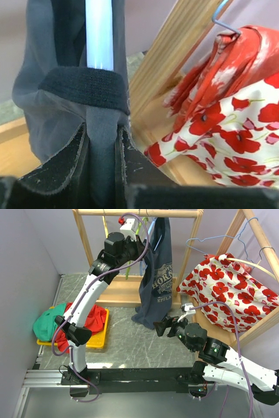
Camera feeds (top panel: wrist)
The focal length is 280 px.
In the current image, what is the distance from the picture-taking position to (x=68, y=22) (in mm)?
154

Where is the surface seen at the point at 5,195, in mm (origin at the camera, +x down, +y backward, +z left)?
(11, -32, 16)

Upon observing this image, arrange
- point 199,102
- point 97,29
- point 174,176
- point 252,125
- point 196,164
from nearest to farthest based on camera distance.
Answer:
point 97,29, point 252,125, point 199,102, point 174,176, point 196,164

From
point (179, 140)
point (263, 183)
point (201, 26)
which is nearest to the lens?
point (201, 26)

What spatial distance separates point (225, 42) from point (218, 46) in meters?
0.023

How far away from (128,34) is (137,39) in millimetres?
59

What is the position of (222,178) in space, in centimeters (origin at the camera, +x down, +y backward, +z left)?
(14.4, -55.3, -16.2)

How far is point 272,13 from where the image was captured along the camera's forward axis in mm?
597

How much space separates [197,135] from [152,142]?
24.4 centimetres

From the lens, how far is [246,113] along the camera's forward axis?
383 mm

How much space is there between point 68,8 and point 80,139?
0.080 m

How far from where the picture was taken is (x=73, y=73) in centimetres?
12.0

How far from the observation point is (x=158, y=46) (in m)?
0.385

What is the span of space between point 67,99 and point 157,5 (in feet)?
2.120

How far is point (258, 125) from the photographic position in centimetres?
38.1

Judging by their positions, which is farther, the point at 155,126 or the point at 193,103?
the point at 155,126

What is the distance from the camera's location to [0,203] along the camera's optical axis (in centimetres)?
3.1

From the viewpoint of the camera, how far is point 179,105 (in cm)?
59.0

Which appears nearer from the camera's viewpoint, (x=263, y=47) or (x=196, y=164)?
(x=263, y=47)

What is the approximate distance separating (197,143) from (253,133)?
0.393 ft

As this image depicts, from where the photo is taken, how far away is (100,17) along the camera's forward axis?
0.118 meters

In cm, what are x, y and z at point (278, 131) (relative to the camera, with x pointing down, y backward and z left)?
(3.6, -38.5, -18.7)

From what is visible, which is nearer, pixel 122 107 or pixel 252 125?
pixel 122 107
